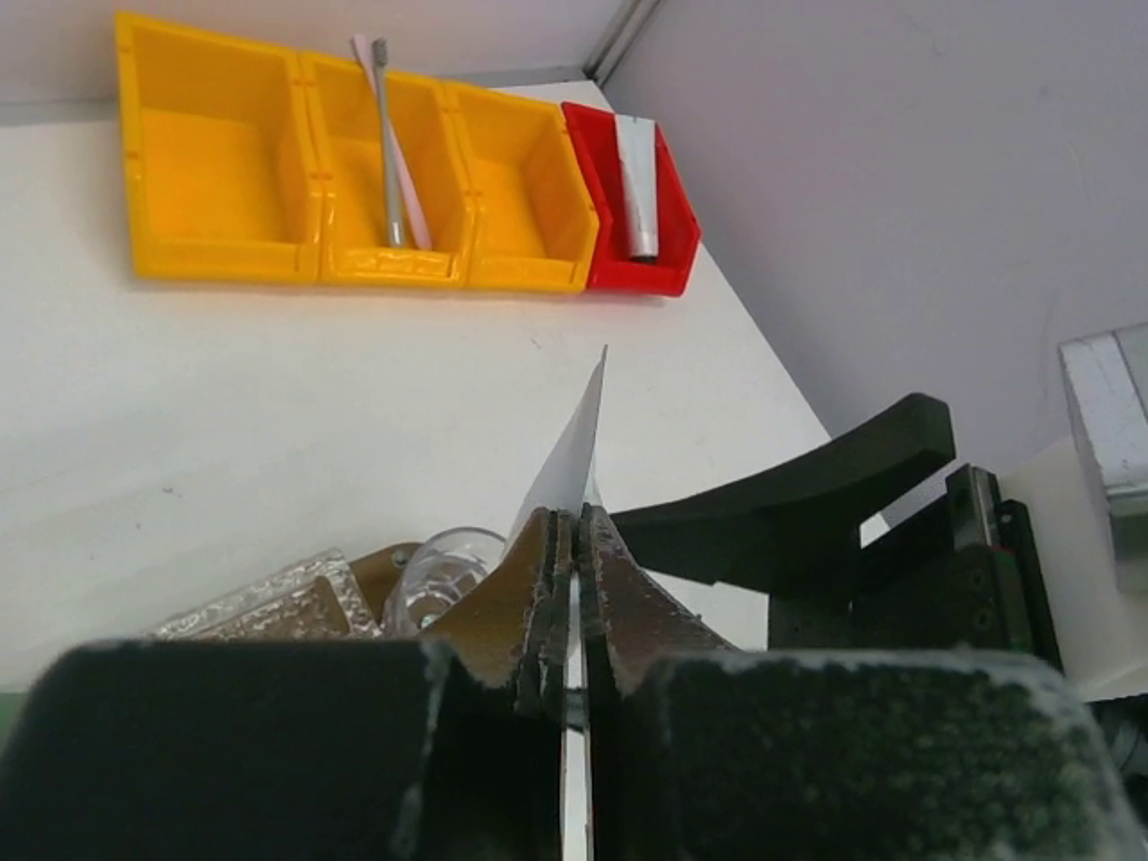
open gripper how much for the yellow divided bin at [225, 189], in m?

Approximately 0.119 m

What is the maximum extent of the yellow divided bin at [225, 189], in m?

Approximately 0.183 m

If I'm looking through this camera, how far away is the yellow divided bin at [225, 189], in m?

Approximately 0.545 m

